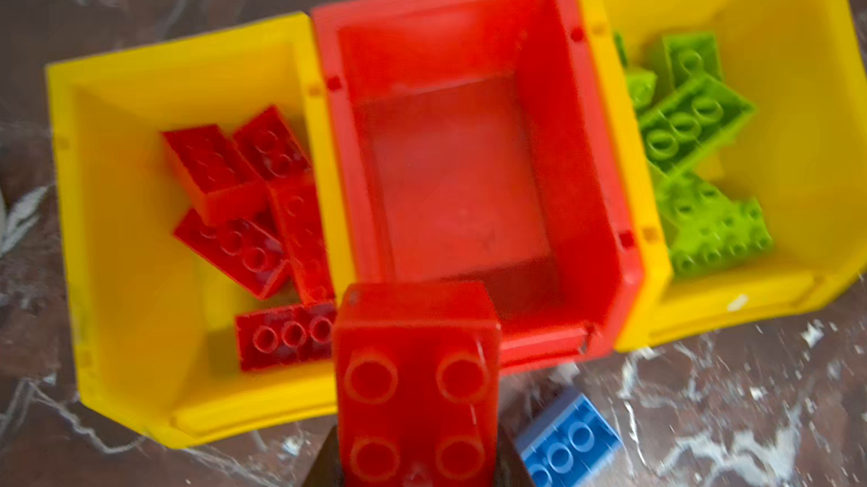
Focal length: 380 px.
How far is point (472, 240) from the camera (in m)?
0.238
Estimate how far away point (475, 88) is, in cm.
24.7
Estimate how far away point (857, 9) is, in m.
0.253
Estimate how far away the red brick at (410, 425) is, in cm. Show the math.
Actual span ≈ 3.0 cm
Edge pixels: (338, 425), (497, 425)
Span in pixels = 497 - 338 = 159 px
Distance from the camera = focal length * actual span / span in pixels = 380 * 3.0 / 159 = 7.2 cm
